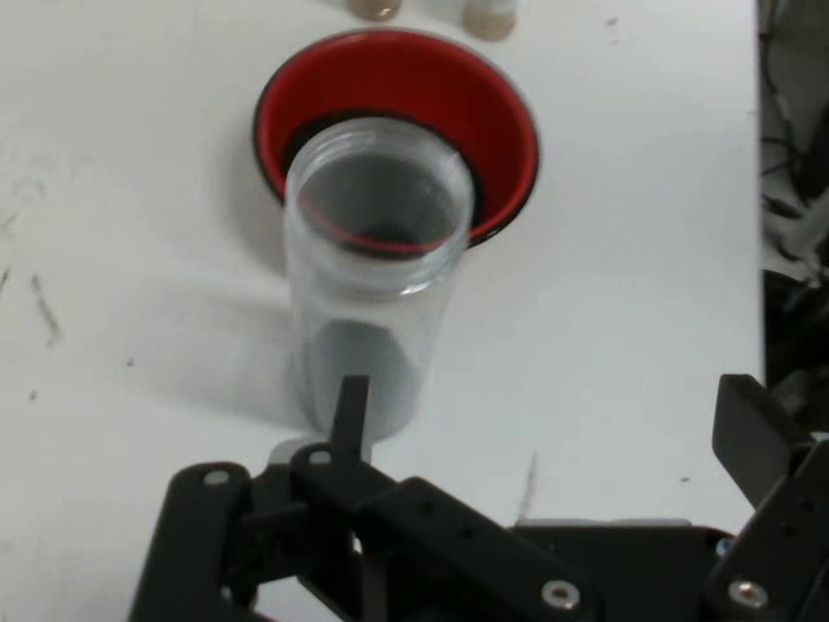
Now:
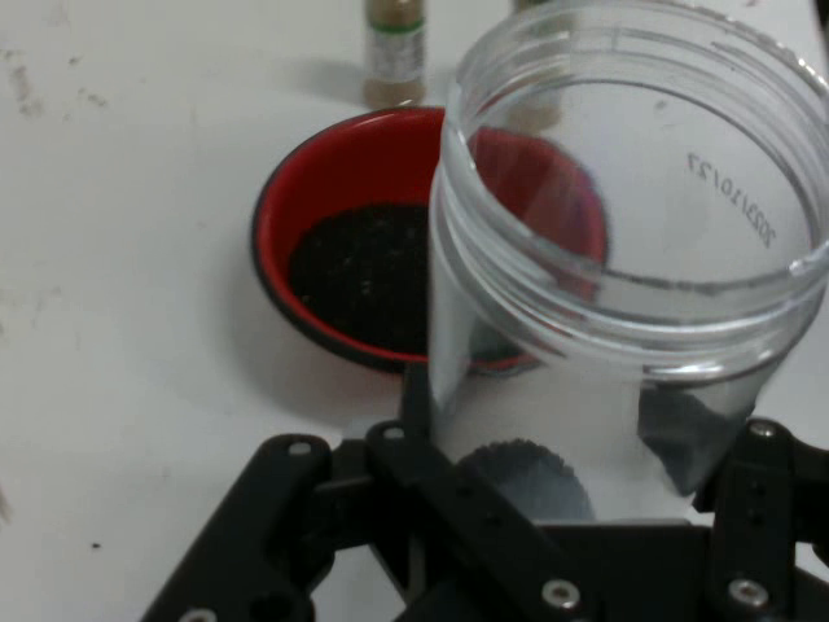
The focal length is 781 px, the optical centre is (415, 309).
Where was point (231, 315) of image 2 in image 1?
[231, 191]
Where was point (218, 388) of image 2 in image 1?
[220, 249]
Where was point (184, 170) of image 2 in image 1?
[191, 59]
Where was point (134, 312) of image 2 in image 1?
[151, 183]
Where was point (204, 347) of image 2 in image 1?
[209, 216]
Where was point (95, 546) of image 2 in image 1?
[129, 364]
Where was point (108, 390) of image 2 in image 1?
[133, 245]
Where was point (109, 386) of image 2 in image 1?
[134, 242]
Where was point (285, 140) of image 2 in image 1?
[278, 38]
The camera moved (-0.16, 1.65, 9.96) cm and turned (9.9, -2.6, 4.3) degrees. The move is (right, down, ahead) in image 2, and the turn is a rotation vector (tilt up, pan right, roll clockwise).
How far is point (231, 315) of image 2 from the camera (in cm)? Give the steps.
Match in image 1: (231, 191)
Lens distortion: small
Corrected for the turn = (231, 191) rotated by (-9.9, 2.6, -4.3) degrees = (267, 340)
Parallax in x = 267 − 231 = 36 px
Pixels from centre = 267 − 415 = -148 px
Depth = (focal length × move right − pixels from centre × move ahead) ÷ parallax = (781 × (-0.16) − (-148) × 9.96) ÷ 36 = (-124.96 − (-1474.08)) ÷ 36 = 1349.12 ÷ 36 = 37.5 cm
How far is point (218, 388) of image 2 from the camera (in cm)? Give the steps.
Match in image 1: (220, 249)
Lens distortion: small
Corrected for the turn = (220, 249) rotated by (-9.9, 2.6, -4.3) degrees = (258, 398)
Parallax in x = 258 − 218 = 40 px
Pixels from centre = 258 − 415 = -157 px
Depth = (focal length × move right − pixels from centre × move ahead) ÷ parallax = (781 × (-0.16) − (-157) × 9.96) ÷ 40 = (-124.96 − (-1563.72)) ÷ 40 = 1438.76 ÷ 40 = 36.0 cm
